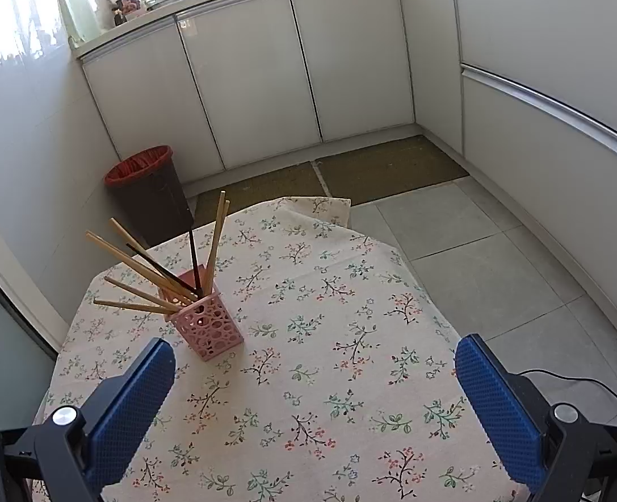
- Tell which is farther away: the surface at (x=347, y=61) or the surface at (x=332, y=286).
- The surface at (x=347, y=61).
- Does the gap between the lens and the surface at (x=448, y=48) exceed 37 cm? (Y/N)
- Y.
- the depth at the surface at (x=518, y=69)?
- 62.0 cm.
